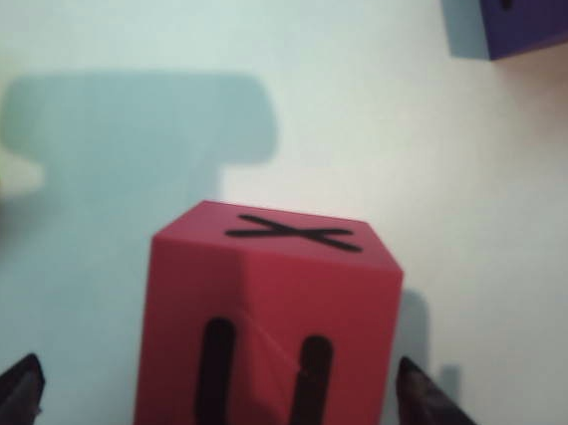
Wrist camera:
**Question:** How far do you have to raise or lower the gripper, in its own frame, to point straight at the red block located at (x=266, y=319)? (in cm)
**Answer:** 1.3 centimetres up

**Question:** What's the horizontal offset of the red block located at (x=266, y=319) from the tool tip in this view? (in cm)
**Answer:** 1.0 centimetres to the right

